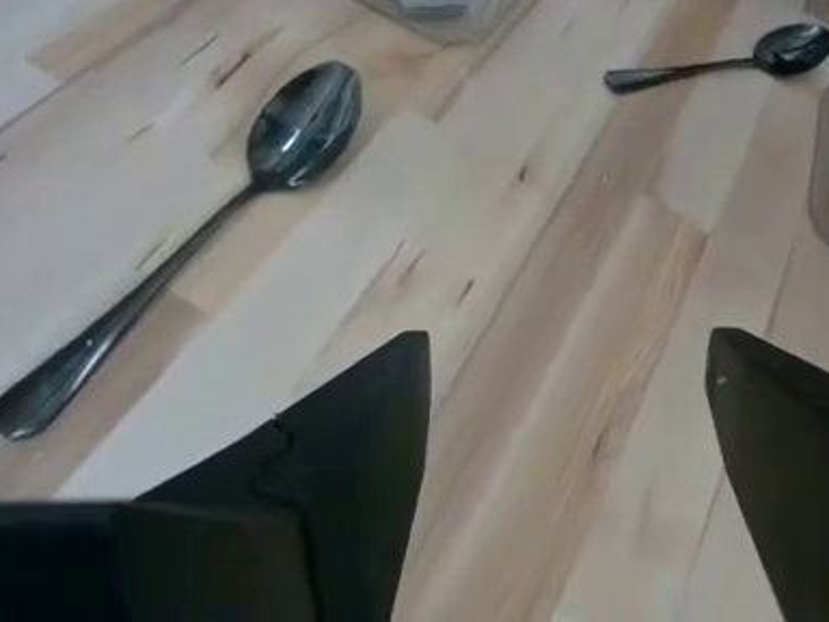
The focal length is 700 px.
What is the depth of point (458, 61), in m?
0.400
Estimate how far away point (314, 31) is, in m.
0.384
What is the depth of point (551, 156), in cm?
37.9
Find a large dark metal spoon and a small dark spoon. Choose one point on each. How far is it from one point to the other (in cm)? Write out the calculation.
Large dark metal spoon: pixel (307, 122), depth: about 32.3 cm
Small dark spoon: pixel (797, 46), depth: about 45.6 cm
Difference in the image plane: about 29.0 cm
Depth difference = 45.6 - 32.3 = 13.3 cm
Straight-line distance = sqrt(difference in the image plane^2 + depth difference^2) = sqrt(29.0^2 + 13.3^2) = 31.9 cm
